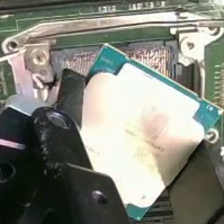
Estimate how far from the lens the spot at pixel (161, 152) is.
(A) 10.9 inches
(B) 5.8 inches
(B)
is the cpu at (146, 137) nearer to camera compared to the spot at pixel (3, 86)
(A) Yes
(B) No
(A)
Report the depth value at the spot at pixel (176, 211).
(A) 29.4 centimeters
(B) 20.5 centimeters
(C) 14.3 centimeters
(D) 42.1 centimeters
(C)
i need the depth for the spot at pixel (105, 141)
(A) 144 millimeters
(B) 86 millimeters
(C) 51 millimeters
(A)
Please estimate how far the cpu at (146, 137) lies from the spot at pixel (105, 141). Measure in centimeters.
1.4 centimeters
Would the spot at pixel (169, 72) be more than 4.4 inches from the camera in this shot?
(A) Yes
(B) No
(A)
